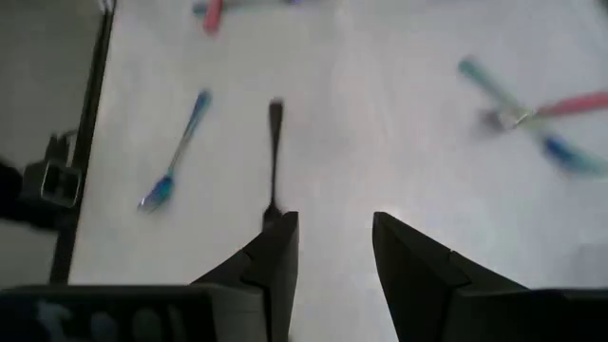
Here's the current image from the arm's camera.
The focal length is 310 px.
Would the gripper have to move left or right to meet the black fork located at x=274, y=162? left
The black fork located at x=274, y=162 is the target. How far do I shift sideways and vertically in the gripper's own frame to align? 5.5cm to the left, then 6.7cm down
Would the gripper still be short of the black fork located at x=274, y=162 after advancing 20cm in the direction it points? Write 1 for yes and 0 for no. 1
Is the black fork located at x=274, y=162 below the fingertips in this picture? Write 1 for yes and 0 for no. 0
